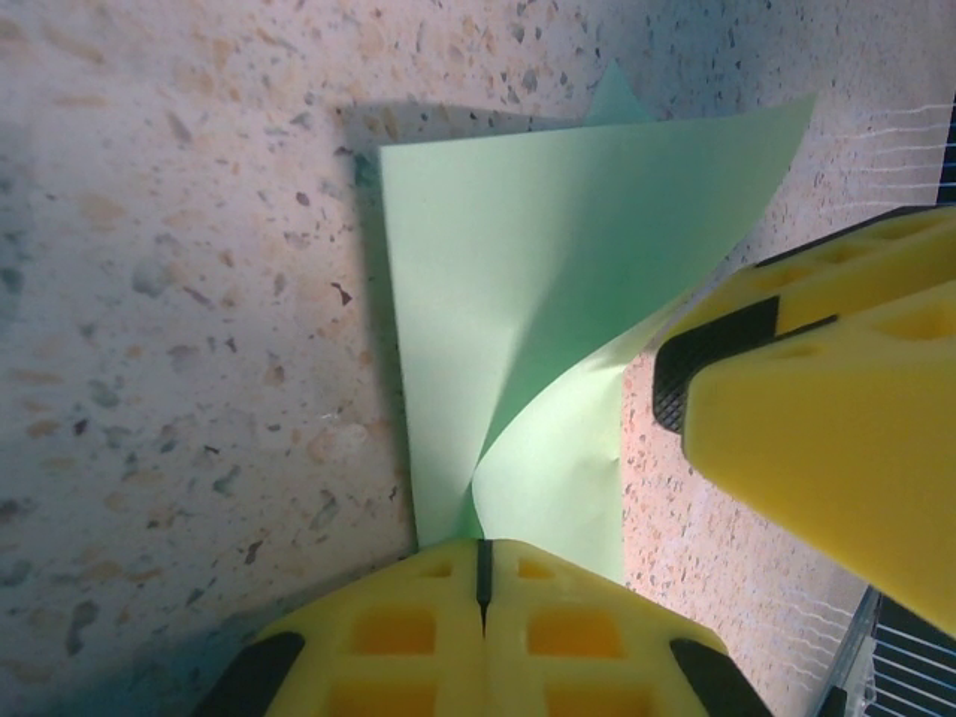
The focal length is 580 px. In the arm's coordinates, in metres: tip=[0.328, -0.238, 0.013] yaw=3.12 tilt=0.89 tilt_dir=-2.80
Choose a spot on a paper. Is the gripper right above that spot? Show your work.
Paper: pixel (542, 250)
Going straight down, the gripper lands at: (463, 560)
Gap right in the picture ≈ 0.014 m
Gap up in the picture ≈ 0.050 m
Picture right, in the arm's axes = (cos(yaw), sin(yaw)) = (cos(3.12), sin(3.12)) = (-1.000, 0.022)
Picture up, in the arm's axes = (-sin(yaw), cos(yaw)) = (-0.022, -1.000)
Move = gap right × picture right + gap up × picture up = 0.014 × (-1.000, 0.022) + 0.050 × (-0.022, -1.000) = (-0.015, -0.050) m
New position = tip + move = (0.328, -0.238) + (-0.015, -0.050) = (0.313, -0.288) m
Length of the move = √((-0.015)² + (-0.050)²) = 0.052 m
Lined up (within 0.02 m)? 0.052 ≥ 0.02, so no
